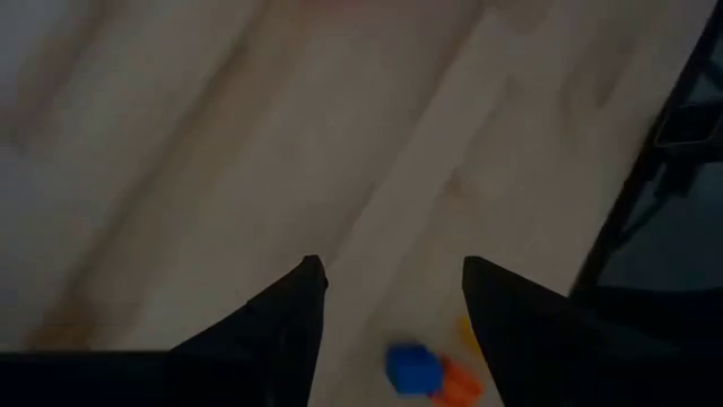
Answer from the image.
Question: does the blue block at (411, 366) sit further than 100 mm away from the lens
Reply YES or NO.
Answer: YES

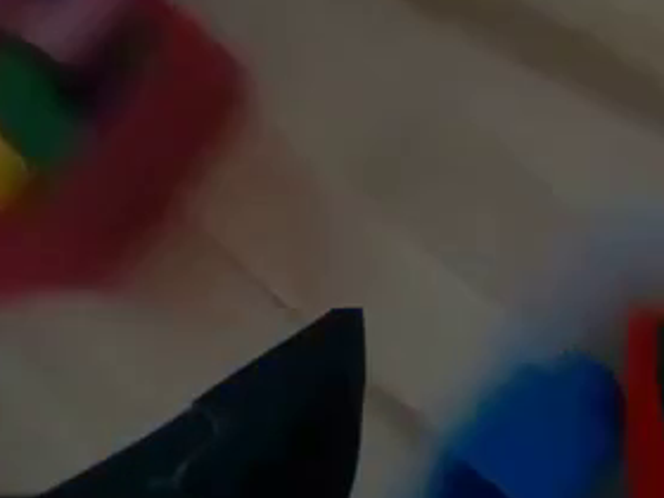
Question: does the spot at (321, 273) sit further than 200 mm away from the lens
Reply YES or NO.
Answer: YES

